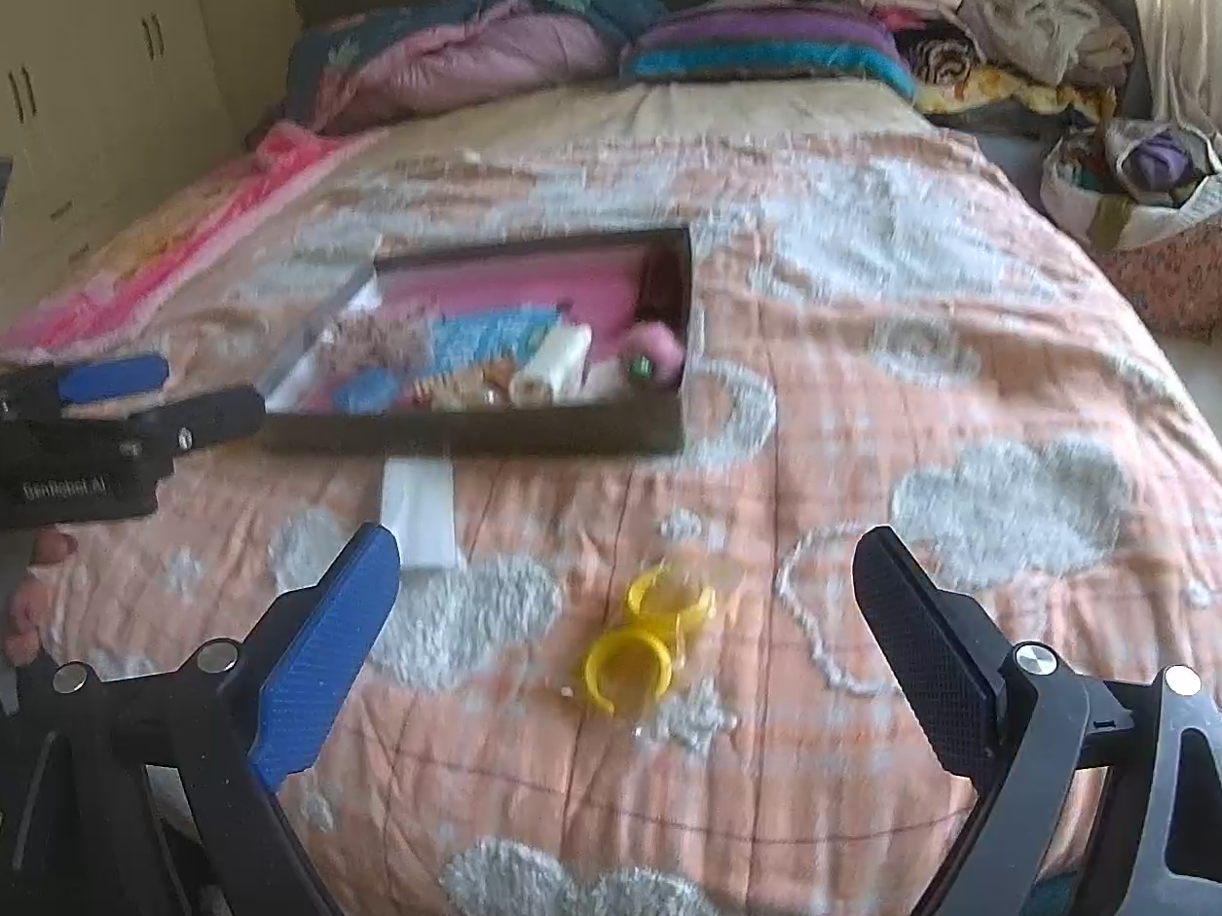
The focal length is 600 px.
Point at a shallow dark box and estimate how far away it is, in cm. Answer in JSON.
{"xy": [644, 420], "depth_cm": 30.9}
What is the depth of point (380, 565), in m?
0.107
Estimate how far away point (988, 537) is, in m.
0.245
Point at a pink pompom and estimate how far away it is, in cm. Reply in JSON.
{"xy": [649, 349], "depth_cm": 32.0}
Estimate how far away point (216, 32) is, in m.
2.075
